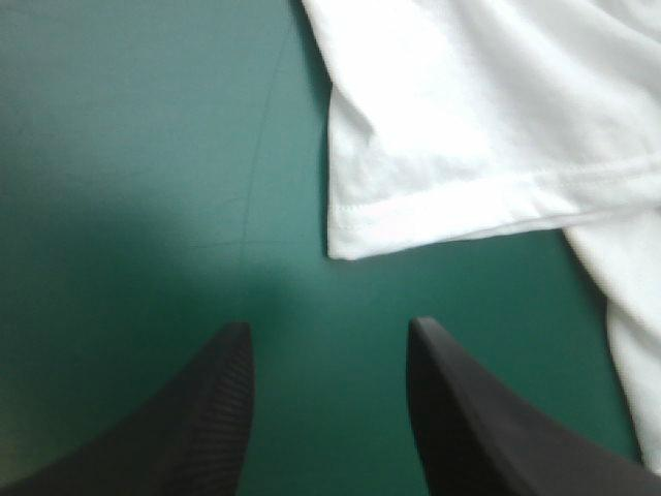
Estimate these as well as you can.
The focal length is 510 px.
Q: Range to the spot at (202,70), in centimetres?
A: Roughly 18.1 centimetres.
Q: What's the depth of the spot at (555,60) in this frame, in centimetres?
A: Roughly 22.1 centimetres.
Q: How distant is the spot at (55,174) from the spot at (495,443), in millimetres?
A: approx 154 millimetres
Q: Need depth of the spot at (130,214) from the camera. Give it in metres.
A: I'd estimate 0.172 metres.
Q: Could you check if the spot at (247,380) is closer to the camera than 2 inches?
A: no
